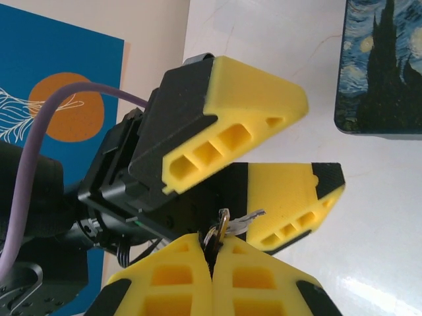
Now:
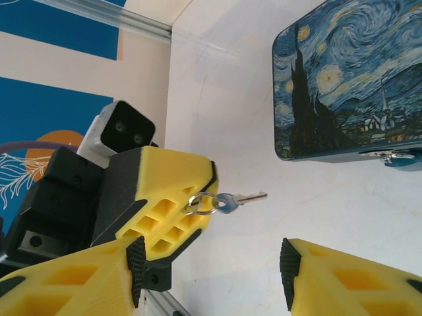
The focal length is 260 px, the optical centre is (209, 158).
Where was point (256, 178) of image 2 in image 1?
[288, 146]
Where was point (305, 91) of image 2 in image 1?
[391, 52]
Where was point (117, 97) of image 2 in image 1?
[128, 40]
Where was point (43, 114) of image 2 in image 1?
[47, 53]
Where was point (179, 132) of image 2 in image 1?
hidden
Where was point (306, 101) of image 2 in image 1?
[389, 64]
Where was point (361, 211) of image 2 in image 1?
[416, 195]
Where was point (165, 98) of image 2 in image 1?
[179, 46]
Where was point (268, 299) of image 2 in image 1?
hidden
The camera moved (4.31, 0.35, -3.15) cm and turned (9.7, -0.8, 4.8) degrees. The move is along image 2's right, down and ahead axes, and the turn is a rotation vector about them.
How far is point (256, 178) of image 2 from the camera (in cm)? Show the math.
Match in image 1: (288, 146)
Lens distortion: small
Corrected for the turn = (288, 146) rotated by (-9.7, 0.8, -4.8) degrees = (293, 183)
Disparity in x = 293 - 256 = 37 px
Pixels from centre = 293 - 209 = 84 px
Depth = (focal length * move right - pixels from centre * move ahead) / disparity = (260 * 4.31 - 84 * (-3.15)) / 37 = (1120.6 - (-264.6)) / 37 = 1385.2 / 37 = 37.4 cm
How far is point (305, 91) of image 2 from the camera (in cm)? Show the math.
Match in image 1: (391, 52)
Lens distortion: small
Corrected for the turn = (391, 52) rotated by (-9.7, 0.8, -4.8) degrees = (379, 86)
Disparity in x = 379 - 305 = 74 px
Pixels from centre = 379 - 209 = 170 px
Depth = (focal length * move right - pixels from centre * move ahead) / disparity = (260 * 4.31 - 170 * (-3.15)) / 74 = (1120.6 - (-535.5)) / 74 = 1656.1 / 74 = 22.4 cm
